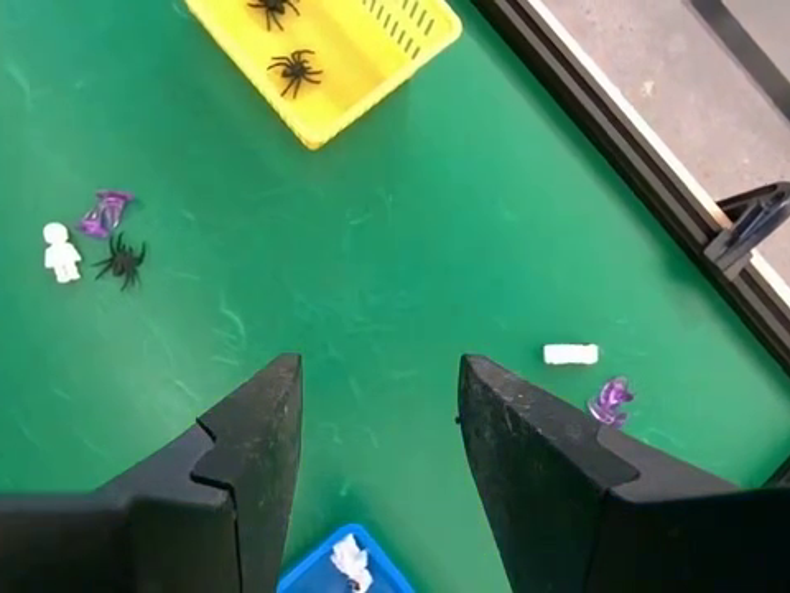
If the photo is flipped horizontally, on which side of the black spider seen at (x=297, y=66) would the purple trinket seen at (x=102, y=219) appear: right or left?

right

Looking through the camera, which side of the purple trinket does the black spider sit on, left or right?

right

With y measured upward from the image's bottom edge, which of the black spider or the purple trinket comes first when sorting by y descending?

the black spider

